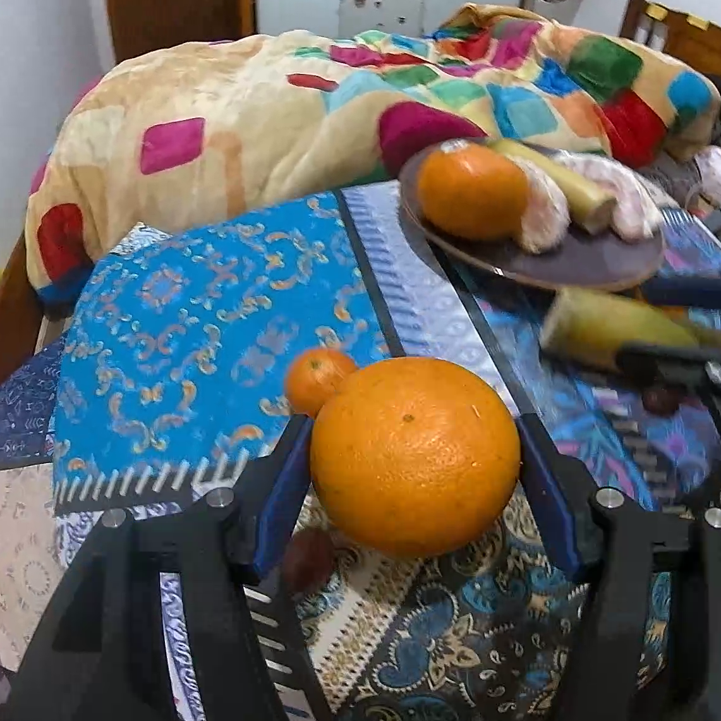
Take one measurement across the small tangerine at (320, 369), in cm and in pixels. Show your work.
True span ≈ 3.1 cm
Edge pixels: (289, 405), (338, 350)
Apparent span = √((338 - 289)² + (405 - 350)²) = 74 px
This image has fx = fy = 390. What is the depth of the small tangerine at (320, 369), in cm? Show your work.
Distance from the camera = focal length · true span / apparent span = 390 · 3.1 / 74 = 16.3 cm
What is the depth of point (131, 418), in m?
0.153
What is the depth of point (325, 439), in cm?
10.0
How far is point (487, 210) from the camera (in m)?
0.205
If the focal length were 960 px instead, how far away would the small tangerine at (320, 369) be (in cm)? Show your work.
Distance from the camera = focal length · true span / apparent span = 960 · 3.1 / 74 = 40.2 cm
